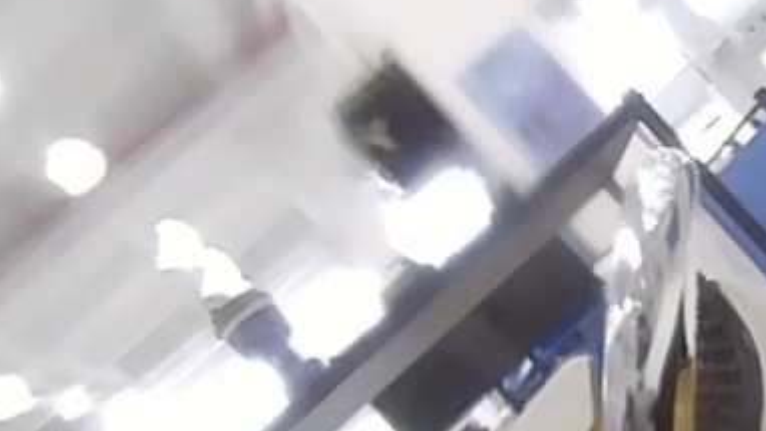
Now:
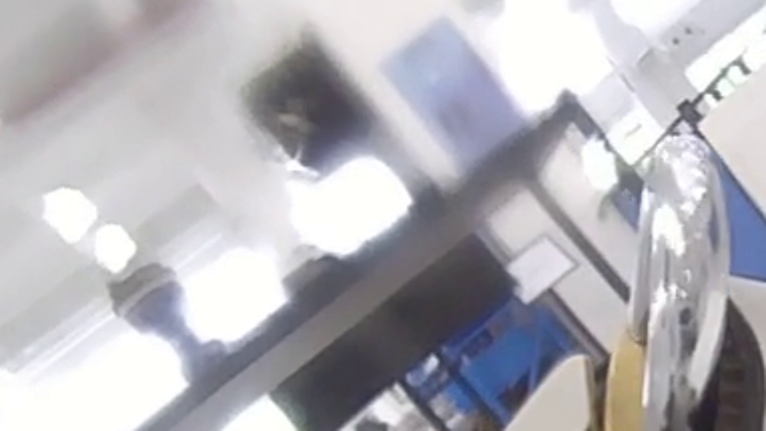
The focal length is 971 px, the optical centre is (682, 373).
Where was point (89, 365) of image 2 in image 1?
[200, 388]
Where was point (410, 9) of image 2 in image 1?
[484, 22]
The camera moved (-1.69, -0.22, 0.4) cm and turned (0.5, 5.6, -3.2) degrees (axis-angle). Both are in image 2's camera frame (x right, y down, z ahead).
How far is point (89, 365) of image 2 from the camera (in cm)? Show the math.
Same point in image 1: (200, 388)
Lens distortion: too large to triangulate
Depth ≈ 538.6 cm
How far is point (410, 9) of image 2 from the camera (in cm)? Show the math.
Same point in image 1: (484, 22)
Lens distortion: small
With the camera's turn undone = (484, 22) rotated by (-0.5, -5.6, 3.2) degrees = (404, 10)
Shift in x = 404 − 410 = -6 px, too small to triangulate
Depth ≈ 266.2 cm
